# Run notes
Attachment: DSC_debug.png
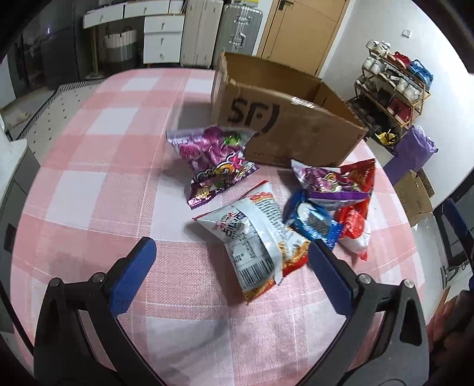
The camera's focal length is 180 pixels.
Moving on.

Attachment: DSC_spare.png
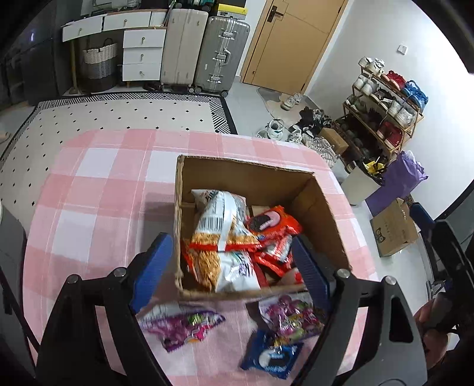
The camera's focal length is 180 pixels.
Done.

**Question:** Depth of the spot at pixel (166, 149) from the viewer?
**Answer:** ~0.379 meters.

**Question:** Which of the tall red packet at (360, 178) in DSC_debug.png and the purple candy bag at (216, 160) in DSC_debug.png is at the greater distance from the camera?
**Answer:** The tall red packet.

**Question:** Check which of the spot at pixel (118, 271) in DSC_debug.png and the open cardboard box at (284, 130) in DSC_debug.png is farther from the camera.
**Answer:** The open cardboard box at (284, 130) in DSC_debug.png.

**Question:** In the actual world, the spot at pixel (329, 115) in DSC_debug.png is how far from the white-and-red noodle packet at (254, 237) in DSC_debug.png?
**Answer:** ~0.183 meters.

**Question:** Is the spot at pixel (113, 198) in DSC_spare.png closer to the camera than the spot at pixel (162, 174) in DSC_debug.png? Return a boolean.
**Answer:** False

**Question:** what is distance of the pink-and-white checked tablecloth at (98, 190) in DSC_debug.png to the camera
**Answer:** ~0.193 meters.

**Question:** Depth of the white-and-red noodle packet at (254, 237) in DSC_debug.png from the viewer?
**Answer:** ~0.155 meters.

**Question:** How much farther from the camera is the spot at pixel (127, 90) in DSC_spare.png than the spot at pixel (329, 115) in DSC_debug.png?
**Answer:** 1.422 meters.

